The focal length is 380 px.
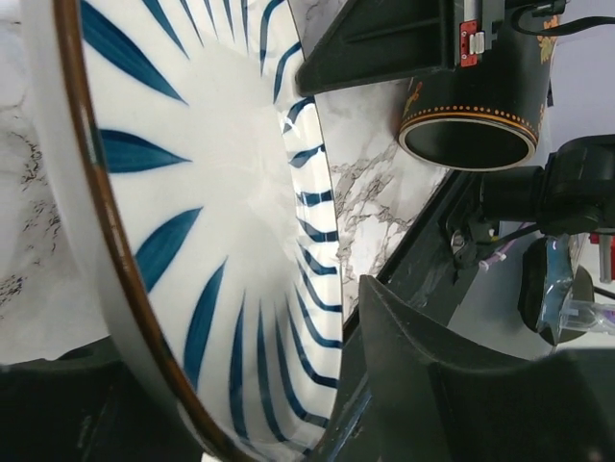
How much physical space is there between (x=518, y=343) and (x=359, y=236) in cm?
46.4

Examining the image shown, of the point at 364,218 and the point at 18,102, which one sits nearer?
the point at 18,102

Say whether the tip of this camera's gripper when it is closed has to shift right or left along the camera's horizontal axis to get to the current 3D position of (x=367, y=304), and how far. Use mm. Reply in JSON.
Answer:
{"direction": "right", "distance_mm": 23}

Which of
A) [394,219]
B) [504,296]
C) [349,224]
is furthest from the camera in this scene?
[504,296]

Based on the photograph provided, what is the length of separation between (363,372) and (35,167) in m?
0.147

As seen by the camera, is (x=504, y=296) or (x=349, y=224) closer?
(x=349, y=224)

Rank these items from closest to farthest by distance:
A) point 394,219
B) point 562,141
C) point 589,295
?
point 394,219 → point 562,141 → point 589,295

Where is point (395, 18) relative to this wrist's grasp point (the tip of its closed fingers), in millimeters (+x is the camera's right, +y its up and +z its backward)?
(50, 130, -43)

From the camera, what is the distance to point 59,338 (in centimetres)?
15.7

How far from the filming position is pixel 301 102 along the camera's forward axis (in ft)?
0.728

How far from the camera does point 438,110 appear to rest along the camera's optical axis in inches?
10.57

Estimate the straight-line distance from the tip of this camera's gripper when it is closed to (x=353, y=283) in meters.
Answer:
0.153

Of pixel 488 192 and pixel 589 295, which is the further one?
pixel 589 295

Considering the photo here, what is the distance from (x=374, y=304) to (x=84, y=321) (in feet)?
0.432

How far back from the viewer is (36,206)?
0.148 m

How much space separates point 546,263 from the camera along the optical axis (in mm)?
583

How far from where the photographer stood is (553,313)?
0.629 meters

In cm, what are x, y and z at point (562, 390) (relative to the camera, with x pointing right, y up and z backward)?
(2.1, -1.3, -3.1)

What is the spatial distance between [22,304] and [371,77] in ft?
0.641

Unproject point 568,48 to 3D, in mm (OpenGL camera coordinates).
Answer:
(390, 282, -562)

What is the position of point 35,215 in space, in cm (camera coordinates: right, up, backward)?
(-10.9, 0.8, -14.8)

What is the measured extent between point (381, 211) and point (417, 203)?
0.193ft

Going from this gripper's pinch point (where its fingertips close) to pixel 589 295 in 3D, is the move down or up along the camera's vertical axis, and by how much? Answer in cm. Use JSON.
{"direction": "down", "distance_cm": 15.7}

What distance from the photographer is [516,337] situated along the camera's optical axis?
1.960 ft

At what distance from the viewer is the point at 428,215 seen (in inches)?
14.65

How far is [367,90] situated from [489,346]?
402mm

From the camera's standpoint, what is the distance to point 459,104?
0.855ft
